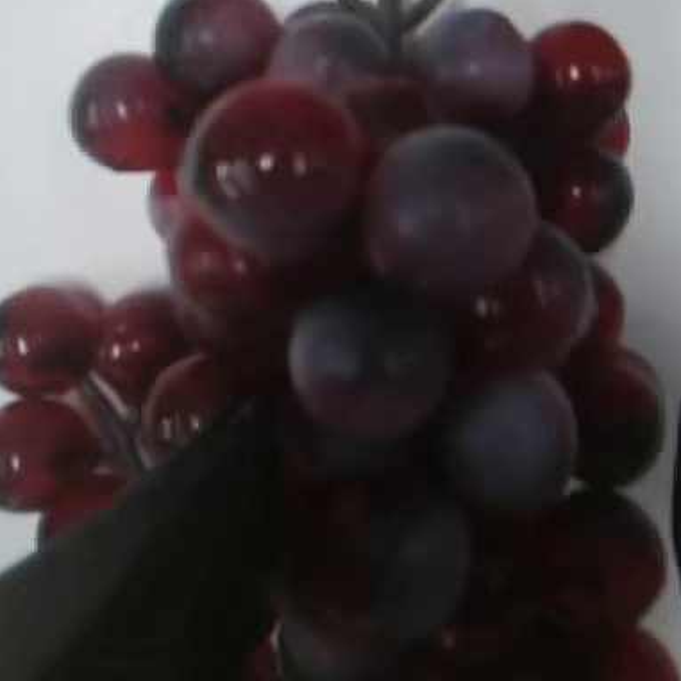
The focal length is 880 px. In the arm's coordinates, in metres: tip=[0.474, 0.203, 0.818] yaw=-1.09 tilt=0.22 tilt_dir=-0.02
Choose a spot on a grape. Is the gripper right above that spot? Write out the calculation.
Grape: pixel (404, 288)
Spot straight below the gripper: (476, 482)
Gap right in the image: about -0.011 m
Gap up in the image: about 0.031 m
Image right, in the arm's axes = (cos(yaw), sin(yaw)) = (cos(-1.09), sin(-1.09)) = (0.462, -0.887)
Image up, in the arm's axes = (-sin(yaw), cos(yaw)) = (0.887, 0.462)
Move = gap right * image right + gap up * image up = -0.011 * (0.462, -0.887) + 0.031 * (0.887, 0.462) = (0.022, 0.024) m
New position = tip + move = (0.474, 0.203) + (0.022, 0.024) = (0.496, 0.227) m
Distance to move = sqrt(0.022^2 + 0.024^2) = 0.033 m
Lined up (within 0.02 m)? 0.033 >= 0.02, so no
